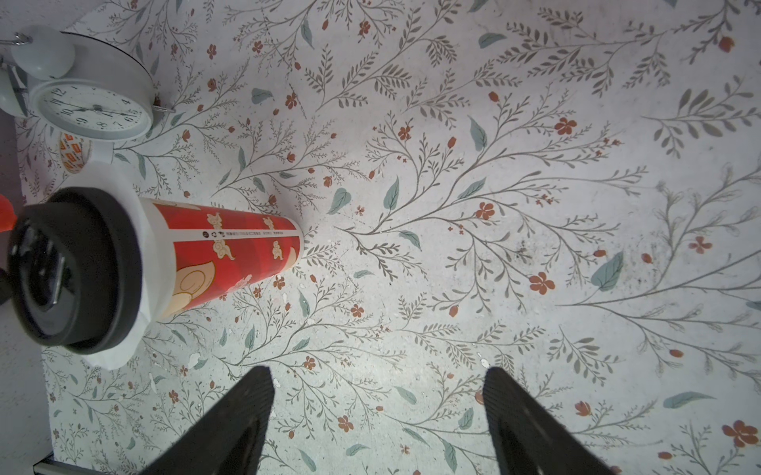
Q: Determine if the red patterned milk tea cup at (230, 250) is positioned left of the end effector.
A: yes
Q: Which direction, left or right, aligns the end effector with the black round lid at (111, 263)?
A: left
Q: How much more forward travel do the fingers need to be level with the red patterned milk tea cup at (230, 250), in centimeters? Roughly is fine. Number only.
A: 11
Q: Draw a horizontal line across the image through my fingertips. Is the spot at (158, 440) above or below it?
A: below
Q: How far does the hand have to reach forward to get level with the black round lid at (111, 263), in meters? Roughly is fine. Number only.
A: 0.06
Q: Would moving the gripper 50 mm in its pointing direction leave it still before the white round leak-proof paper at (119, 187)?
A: yes
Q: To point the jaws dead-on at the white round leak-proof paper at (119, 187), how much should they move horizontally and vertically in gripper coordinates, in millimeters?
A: left: 148 / up: 42
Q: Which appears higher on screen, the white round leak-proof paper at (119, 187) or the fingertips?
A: the white round leak-proof paper at (119, 187)
